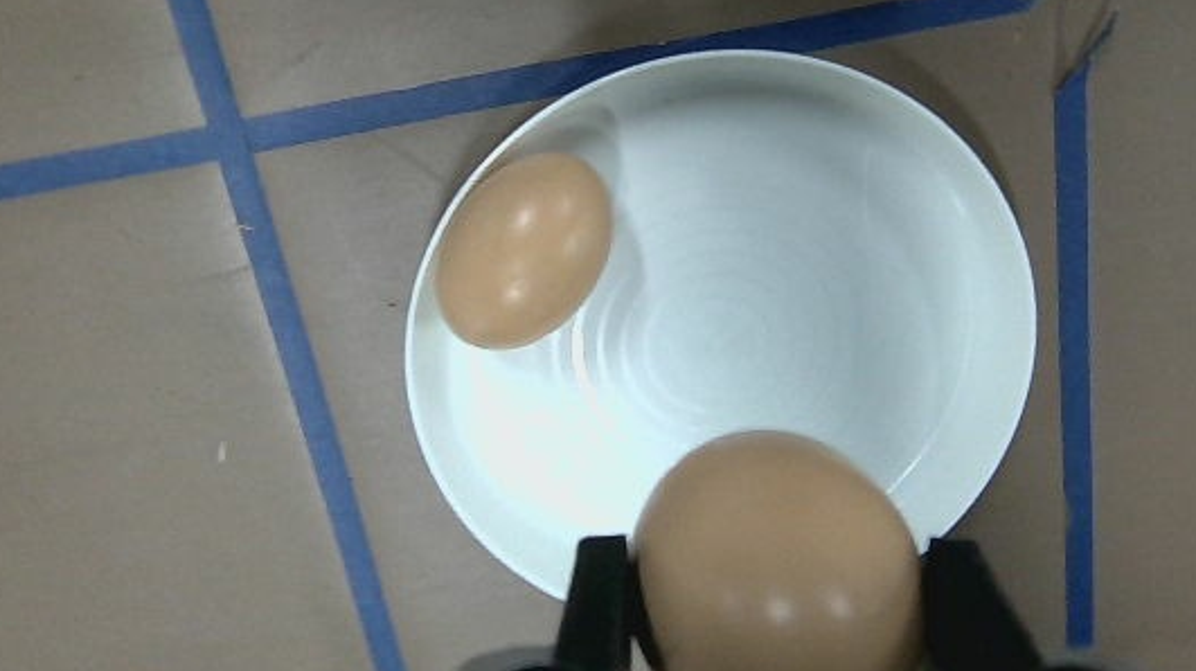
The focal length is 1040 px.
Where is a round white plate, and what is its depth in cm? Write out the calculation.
Pixel: (827, 287)
Edges: (403, 357), (1030, 268)
Size in pixels = sqrt((1030 - 403)^2 + (357 - 268)^2) = 633 px
Actual size ≈ 17.1 cm
Depth = focal length * actual size / size in pixels = 1040 * 17.1 / 633 = 28.1 cm
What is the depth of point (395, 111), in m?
0.274
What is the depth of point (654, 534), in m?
0.145
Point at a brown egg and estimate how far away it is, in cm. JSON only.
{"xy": [780, 591], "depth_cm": 13.3}
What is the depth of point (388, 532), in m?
0.313
